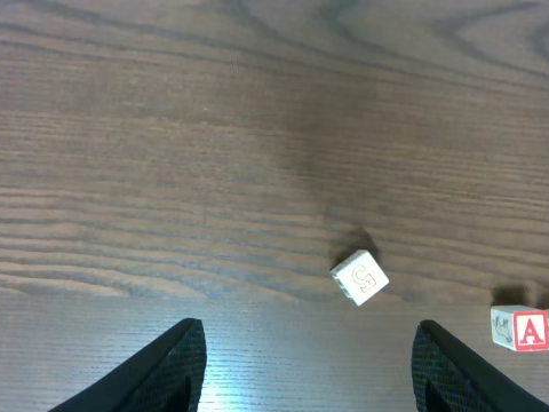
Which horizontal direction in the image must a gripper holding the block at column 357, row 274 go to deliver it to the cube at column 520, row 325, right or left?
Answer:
right
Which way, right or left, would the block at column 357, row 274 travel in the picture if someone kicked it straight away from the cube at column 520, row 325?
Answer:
left
